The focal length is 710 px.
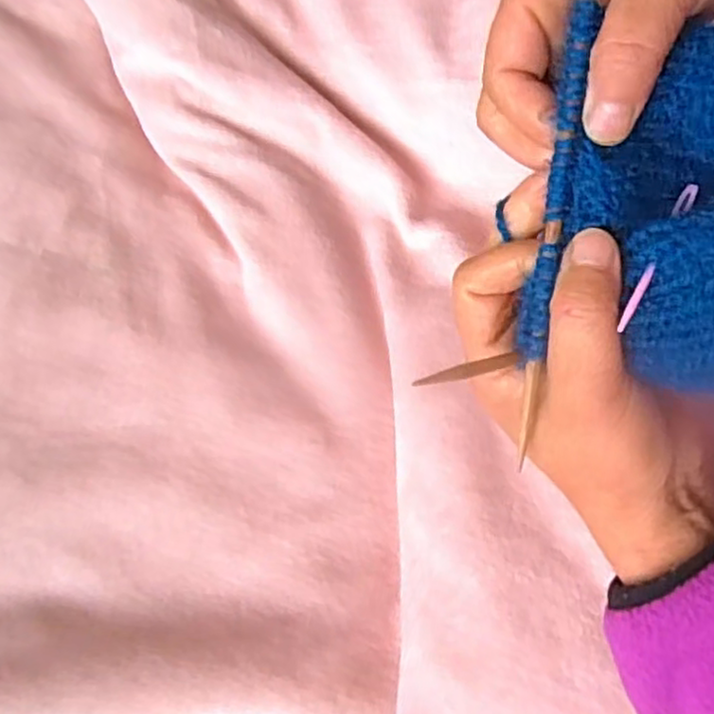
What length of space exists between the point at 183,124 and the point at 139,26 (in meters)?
0.07

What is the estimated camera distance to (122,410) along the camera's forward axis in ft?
1.47

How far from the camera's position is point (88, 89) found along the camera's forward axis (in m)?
0.53

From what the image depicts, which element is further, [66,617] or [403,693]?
[66,617]

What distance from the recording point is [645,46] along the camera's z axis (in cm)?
20.1

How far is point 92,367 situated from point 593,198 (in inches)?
13.40

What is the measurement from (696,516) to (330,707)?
209mm

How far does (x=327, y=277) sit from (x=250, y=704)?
0.775 ft

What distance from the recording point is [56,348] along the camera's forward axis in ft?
1.52

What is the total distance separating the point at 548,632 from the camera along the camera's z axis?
30.5 cm

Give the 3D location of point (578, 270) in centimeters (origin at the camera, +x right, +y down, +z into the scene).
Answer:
(7.0, -2.8, 22.2)

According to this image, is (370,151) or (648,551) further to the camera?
(370,151)

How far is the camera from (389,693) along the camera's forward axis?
0.37m

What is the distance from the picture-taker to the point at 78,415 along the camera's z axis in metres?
0.45

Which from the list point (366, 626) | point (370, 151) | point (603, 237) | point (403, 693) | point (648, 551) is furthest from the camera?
point (370, 151)

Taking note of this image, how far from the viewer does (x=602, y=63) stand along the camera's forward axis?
0.21m

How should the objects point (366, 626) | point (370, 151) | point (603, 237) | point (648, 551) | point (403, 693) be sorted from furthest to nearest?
point (370, 151)
point (366, 626)
point (403, 693)
point (648, 551)
point (603, 237)

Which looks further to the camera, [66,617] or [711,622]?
[66,617]

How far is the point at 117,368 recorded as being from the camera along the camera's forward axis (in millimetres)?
456

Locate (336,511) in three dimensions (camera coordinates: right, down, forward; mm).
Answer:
(-11, 86, 413)

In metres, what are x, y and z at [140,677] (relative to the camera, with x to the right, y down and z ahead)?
(-0.106, 0.158, 0.377)

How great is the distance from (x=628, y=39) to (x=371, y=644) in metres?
0.31

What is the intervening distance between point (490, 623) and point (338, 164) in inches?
11.74
